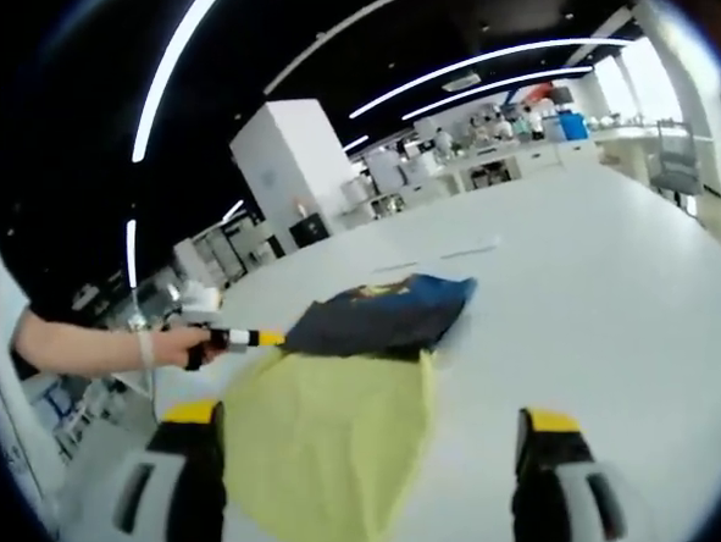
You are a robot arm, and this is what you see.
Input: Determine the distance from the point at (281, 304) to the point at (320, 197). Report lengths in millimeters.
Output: 2467 mm
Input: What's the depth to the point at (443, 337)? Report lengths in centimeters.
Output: 28.7 cm
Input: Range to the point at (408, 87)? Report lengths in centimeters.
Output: 404.2 cm
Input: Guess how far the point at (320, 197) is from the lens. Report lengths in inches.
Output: 117.3 in
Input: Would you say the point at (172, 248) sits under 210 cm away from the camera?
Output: no
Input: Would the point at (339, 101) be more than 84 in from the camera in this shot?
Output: yes
